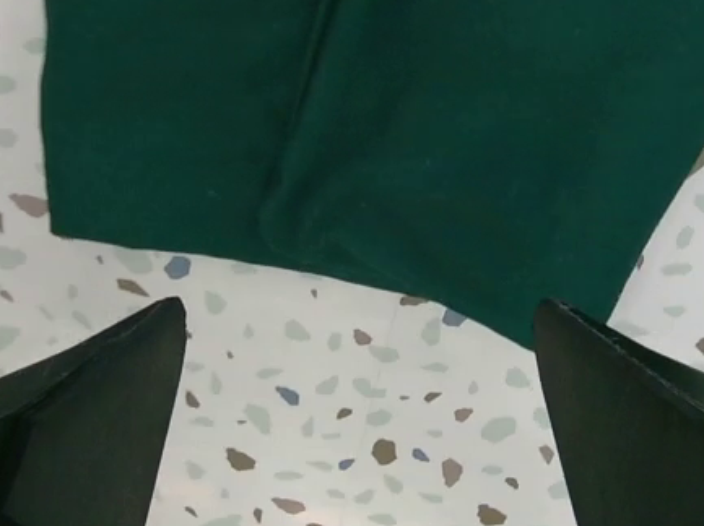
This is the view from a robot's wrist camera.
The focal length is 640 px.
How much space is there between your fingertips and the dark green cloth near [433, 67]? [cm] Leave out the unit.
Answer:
12.9
